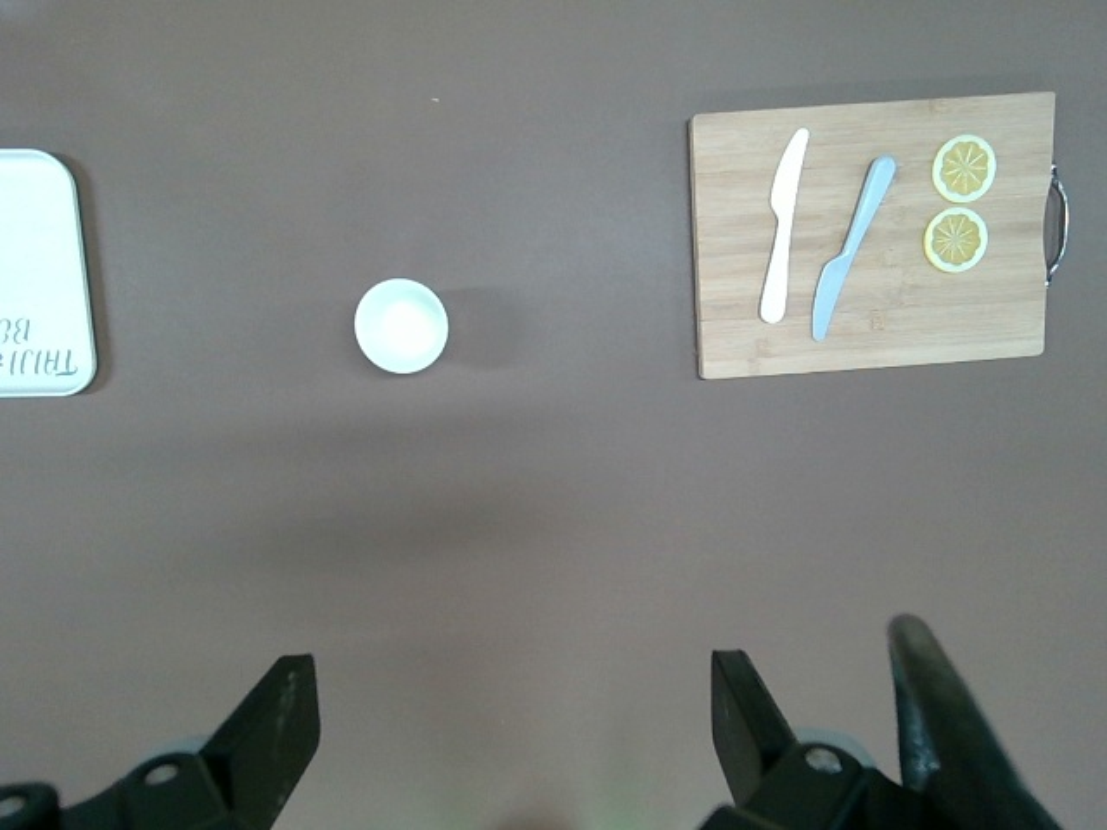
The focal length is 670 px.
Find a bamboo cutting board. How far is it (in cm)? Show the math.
Pixel: (876, 236)
Edge pixels: (694, 247), (1043, 225)
Span in the image = √((1043 − 694)² + (247 − 225)²) = 350 px
True span ≈ 32.8 cm
Depth = focal length × true span / span in the image = 670 × 32.8 / 350 = 62.8 cm
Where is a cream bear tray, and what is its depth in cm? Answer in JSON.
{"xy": [35, 261], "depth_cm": 61.1}
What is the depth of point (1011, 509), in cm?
66.8
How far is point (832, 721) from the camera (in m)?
0.70
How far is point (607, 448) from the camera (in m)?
0.65
